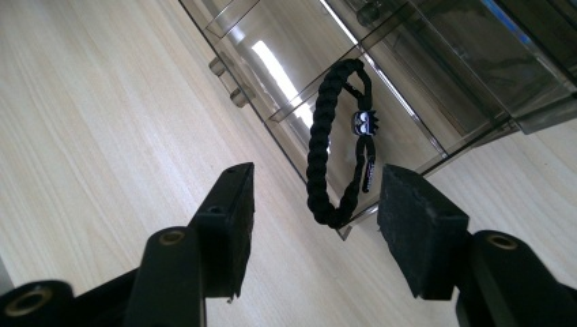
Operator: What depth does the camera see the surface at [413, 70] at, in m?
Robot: 0.194 m
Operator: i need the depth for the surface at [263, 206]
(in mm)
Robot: 199 mm
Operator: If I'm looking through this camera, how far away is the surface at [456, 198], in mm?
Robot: 184 mm
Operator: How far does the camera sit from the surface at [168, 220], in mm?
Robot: 206 mm
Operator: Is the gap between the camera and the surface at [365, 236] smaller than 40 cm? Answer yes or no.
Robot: yes
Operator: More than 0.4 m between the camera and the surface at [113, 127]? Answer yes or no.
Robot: no
